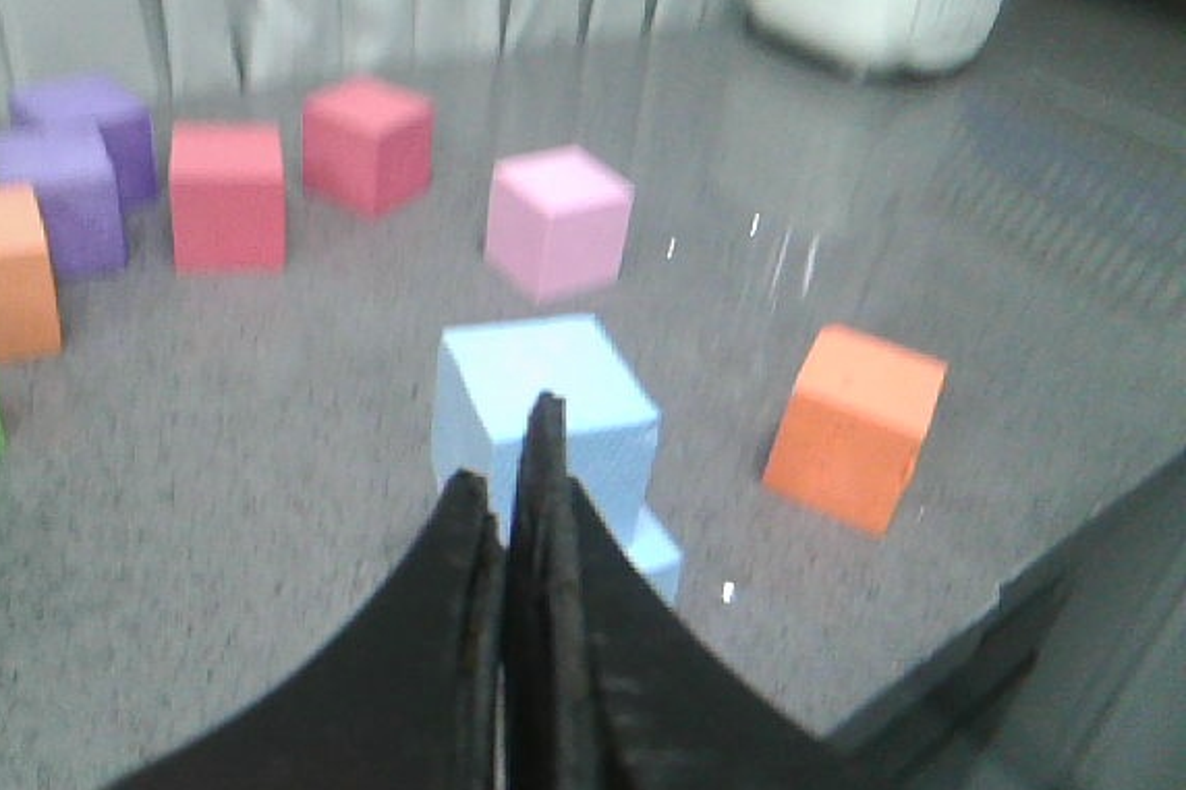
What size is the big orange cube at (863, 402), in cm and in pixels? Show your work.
True size: about 8.6 cm
Opposite edges: (824, 511), (886, 341)
Apparent size = sqrt((886 - 824)^2 + (511 - 341)^2) = 181 px
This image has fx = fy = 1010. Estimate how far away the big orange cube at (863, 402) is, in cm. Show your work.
Distance = focal length * true size / apparent size = 1010 * 8.6 / 181 = 48.0 cm
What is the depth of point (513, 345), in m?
0.35
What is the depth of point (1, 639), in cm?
37.0
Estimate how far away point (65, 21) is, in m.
0.70
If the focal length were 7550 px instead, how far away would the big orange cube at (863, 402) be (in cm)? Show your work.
Distance = focal length * true size / apparent size = 7550 * 8.6 / 181 = 358.7 cm
